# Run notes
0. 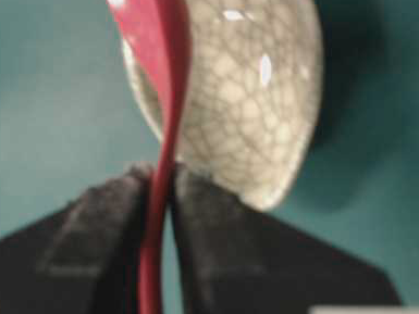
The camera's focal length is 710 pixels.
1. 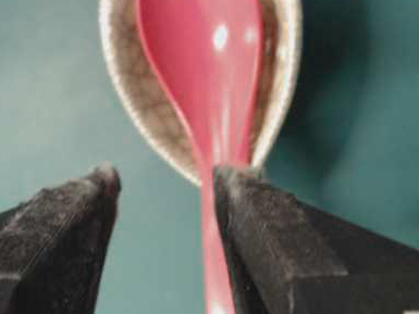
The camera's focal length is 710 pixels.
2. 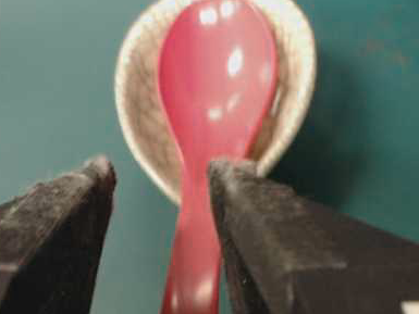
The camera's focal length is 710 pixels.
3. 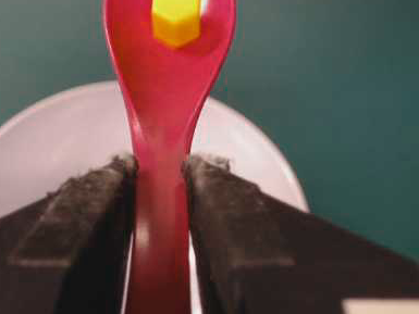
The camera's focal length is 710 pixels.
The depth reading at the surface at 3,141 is 32.1 centimetres.
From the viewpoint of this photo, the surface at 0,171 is 32.4 centimetres away.
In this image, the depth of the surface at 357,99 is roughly 45.1 centimetres.
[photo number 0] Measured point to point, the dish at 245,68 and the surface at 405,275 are 8.4 centimetres apart.
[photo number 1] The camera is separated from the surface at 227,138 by 22.1 centimetres.
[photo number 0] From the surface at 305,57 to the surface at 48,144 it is 10.8 centimetres.
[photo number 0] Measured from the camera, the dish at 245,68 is 23.7 centimetres away.
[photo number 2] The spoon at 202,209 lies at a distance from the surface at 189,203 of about 0.7 centimetres.
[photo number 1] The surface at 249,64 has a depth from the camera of 21.7 centimetres.
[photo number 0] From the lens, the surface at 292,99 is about 22.4 centimetres away.
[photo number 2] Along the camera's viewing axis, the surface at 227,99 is 23.2 centimetres out.
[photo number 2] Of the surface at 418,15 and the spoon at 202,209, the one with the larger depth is the surface at 418,15.
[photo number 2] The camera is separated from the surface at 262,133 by 22.3 centimetres.
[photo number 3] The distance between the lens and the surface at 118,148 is 35.6 centimetres.
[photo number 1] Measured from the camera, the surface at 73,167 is 25.5 centimetres away.
